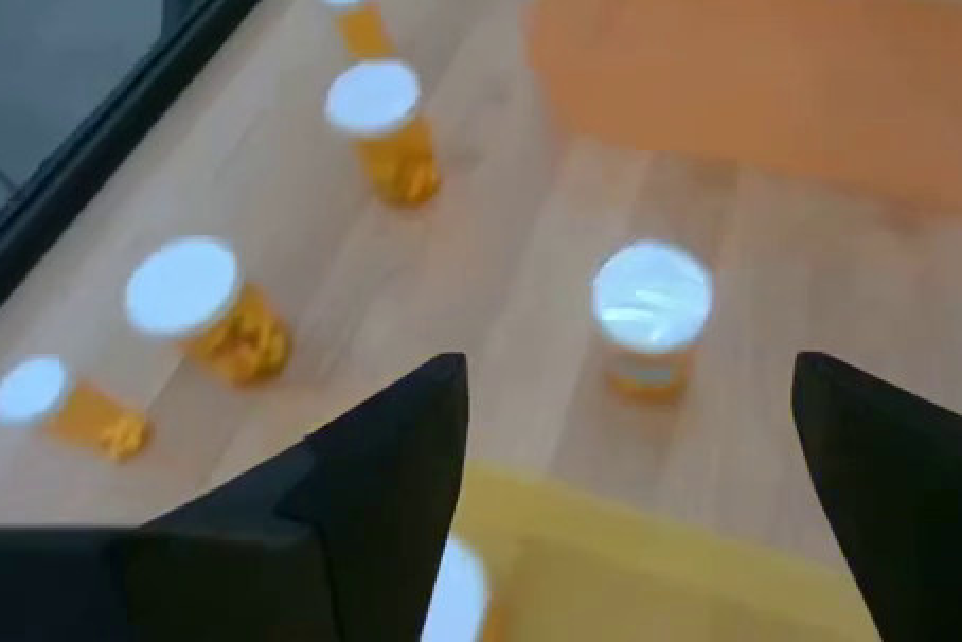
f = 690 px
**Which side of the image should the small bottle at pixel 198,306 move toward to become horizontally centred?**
right

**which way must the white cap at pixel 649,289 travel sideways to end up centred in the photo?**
left

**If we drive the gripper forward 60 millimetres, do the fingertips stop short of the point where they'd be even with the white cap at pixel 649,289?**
yes

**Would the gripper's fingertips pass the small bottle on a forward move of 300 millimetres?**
yes

